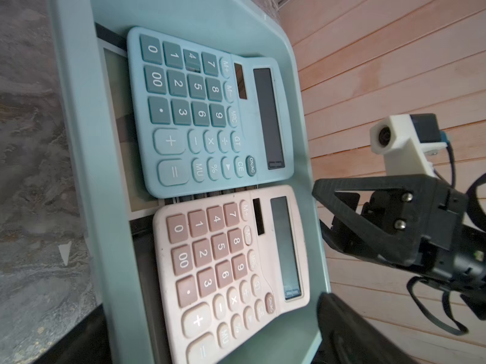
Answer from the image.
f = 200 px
right or left: gripper position relative to the teal calculator @ x=203, y=110 in the photo?
Answer:
Right.
The pink calculator @ x=227, y=268 needs to end up where the teal calculator @ x=203, y=110 is; how far left/right, up/down and forward/back should it go by the camera's axes? Report lengths in cm.
Answer:
1.8 cm to the left / 10.7 cm up / 0.4 cm forward.
